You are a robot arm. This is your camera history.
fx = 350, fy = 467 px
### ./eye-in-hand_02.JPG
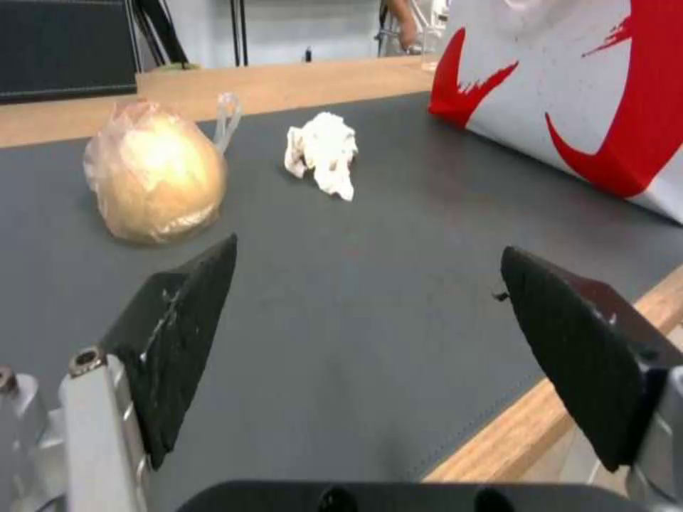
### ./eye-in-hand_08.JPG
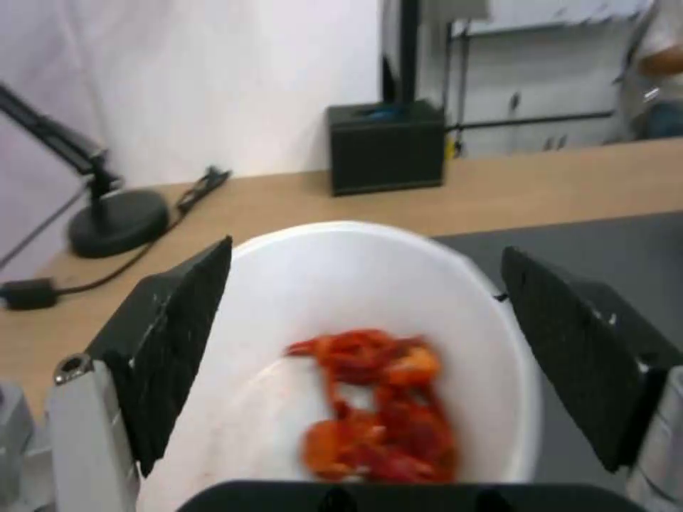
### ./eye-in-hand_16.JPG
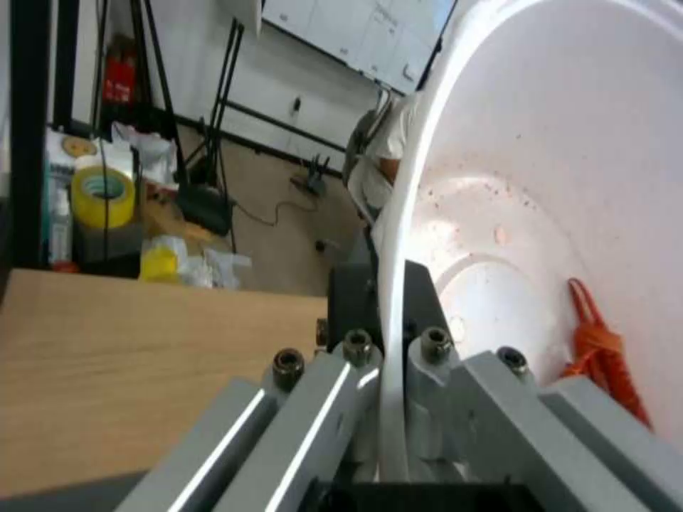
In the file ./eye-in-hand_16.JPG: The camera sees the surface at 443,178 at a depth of 214 mm.
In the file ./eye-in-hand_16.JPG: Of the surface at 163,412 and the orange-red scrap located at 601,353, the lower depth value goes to the orange-red scrap located at 601,353.
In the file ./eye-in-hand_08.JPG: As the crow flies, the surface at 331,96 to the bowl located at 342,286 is 438 mm.
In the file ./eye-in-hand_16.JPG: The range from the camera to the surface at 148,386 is 502 mm.
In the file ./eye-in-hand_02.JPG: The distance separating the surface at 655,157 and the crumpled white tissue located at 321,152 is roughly 280 mm.
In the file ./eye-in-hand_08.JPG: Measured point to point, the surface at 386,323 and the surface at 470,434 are 100 mm apart.
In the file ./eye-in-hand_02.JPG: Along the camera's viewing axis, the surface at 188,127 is 244 mm out.
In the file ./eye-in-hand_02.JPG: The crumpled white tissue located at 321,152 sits 299 mm from the camera.
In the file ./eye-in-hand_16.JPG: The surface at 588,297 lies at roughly 233 mm from the camera.
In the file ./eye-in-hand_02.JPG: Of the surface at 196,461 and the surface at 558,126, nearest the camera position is the surface at 196,461.
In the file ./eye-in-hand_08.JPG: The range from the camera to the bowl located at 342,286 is 315 mm.
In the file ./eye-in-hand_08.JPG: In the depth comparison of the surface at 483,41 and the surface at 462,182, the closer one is the surface at 462,182.
